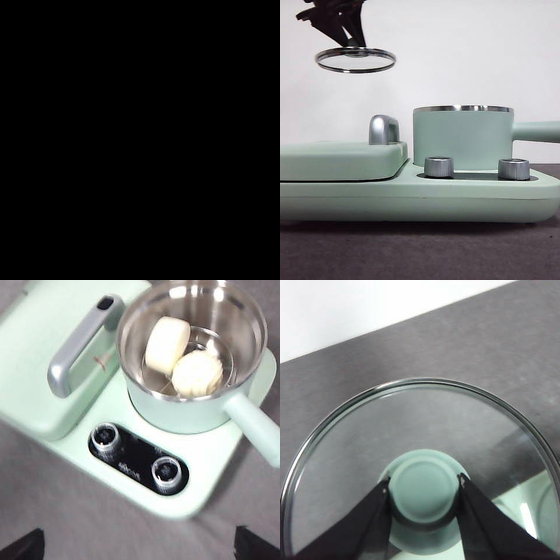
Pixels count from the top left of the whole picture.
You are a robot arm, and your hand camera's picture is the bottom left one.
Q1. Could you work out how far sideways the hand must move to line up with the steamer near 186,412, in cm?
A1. Something like 5.0 cm right.

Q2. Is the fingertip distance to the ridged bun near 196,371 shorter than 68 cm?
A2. yep

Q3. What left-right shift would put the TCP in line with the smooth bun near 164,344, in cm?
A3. Roughly 2.8 cm right for the smooth bun near 164,344.

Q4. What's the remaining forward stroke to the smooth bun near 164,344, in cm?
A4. Close to 28.5 cm.

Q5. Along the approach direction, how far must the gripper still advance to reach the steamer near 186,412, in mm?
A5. 242 mm or so.

